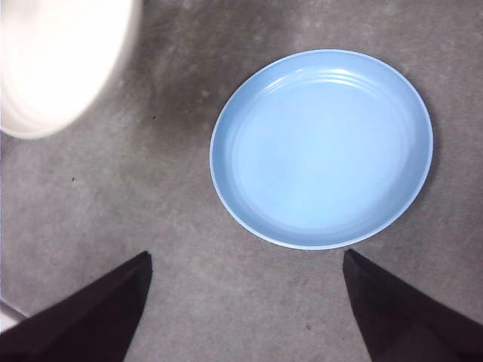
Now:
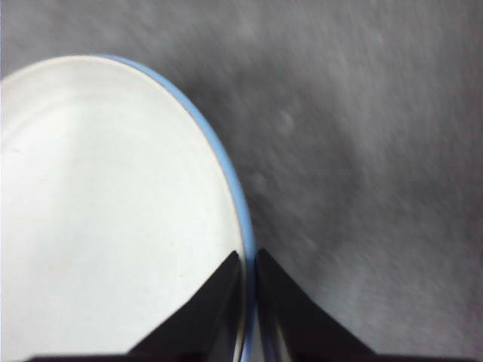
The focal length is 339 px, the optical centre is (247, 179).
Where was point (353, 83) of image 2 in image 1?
[454, 55]
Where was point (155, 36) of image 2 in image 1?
out of view
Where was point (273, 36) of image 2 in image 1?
[406, 13]
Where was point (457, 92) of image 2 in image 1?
out of view
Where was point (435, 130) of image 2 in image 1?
out of view
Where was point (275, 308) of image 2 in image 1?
on the gripper
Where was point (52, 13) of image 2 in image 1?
out of view
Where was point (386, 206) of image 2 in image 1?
[457, 129]
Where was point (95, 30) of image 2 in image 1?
out of view
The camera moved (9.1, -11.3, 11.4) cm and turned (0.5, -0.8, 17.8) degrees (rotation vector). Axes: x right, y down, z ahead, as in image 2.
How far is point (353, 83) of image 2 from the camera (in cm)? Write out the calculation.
Same point in image 1: (454, 55)
Lens distortion: small
Without the rotation = (454, 55) rotated by (-0.5, 0.8, -17.8) degrees = (412, -1)
Parallax in y = -1 − 83 = -84 px
Pixels from centre = -1 − 179 = -180 px
Depth = (focal length × move down − pixels from centre × move ahead) / parallax = (339 × (-11.3) − (-180) × 11.4) / (-84) = (-3830.7 − (-2052)) / (-84) = -1778.7 / (-84) = 21.2 cm
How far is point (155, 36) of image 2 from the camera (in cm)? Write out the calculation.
Same point in image 1: out of view, so can't triangulate
Estimated depth ≈ 29.1 cm
